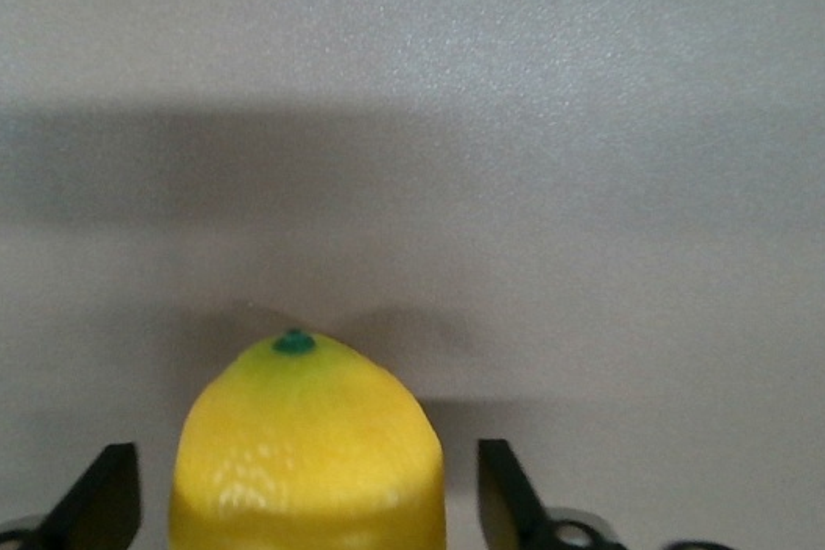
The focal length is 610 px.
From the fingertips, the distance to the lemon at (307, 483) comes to 0.051 m.
